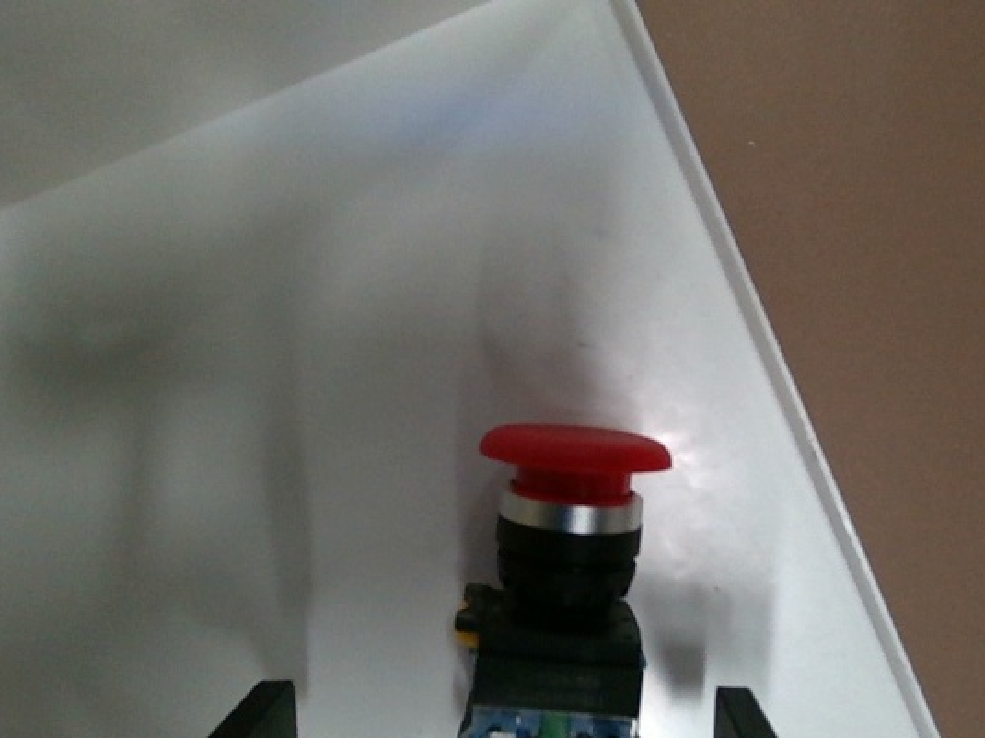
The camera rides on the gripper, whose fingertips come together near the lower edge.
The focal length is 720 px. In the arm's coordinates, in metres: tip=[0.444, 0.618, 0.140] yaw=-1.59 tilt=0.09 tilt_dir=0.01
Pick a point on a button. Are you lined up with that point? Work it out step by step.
Button: at (558, 610)
Where the gripper would land: (511, 703)
Offset right in the image ≈ 0.011 m
Offset up in the image ≈ 0.027 m
Image right, in the arm's axes = (cos(yaw), sin(yaw)) = (cos(-1.59), sin(-1.59)) = (-0.019, -1.000)
Image up, in the arm's axes = (-sin(yaw), cos(yaw)) = (1.000, -0.019)
Move = offset right * image right + offset up * image up = 0.011 * (-0.019, -1.000) + 0.027 * (1.000, -0.019) = (0.027, -0.012) m
New position = tip + move = (0.444, 0.618) + (0.027, -0.012) = (0.471, 0.606) m
Length of the move = sqrt(0.027^2 + (-0.012)^2) = 0.030 m
Lined up (within 0.02 m)? 0.030 >= 0.02, so no
